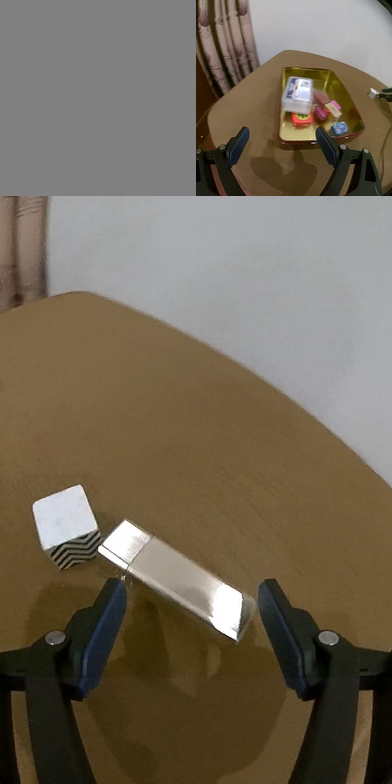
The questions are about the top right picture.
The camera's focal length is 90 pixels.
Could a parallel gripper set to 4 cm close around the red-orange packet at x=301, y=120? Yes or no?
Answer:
Yes
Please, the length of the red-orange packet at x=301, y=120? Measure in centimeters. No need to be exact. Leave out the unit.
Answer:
5
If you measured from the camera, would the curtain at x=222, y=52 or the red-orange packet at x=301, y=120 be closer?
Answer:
red-orange packet
